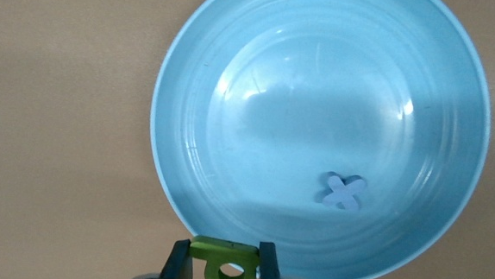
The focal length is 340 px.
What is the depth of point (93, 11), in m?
0.222
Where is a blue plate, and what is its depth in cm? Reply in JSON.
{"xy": [320, 116], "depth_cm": 21.8}
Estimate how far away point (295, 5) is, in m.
0.202
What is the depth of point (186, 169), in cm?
22.1
